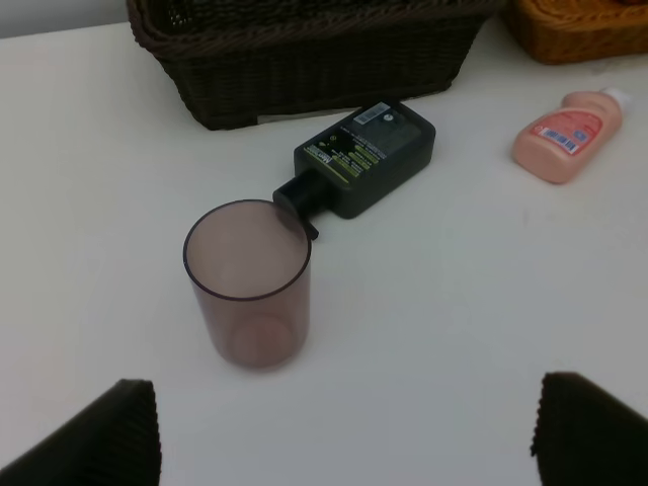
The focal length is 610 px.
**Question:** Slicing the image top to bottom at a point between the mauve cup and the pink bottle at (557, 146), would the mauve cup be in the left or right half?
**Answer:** Left.

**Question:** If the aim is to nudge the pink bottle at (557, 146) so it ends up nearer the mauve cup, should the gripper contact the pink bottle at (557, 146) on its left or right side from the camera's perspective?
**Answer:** Right.

